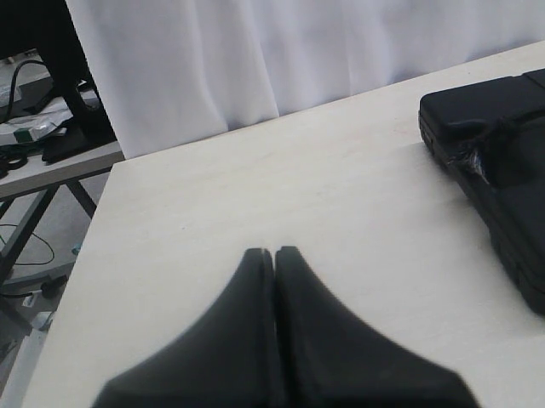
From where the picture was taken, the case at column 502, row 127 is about 385 millimetres away.
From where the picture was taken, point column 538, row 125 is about 390 millimetres away.
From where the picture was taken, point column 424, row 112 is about 481 millimetres away.
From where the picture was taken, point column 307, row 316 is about 79 millimetres away.
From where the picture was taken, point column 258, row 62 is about 625 millimetres away.
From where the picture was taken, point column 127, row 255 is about 480 millimetres away.
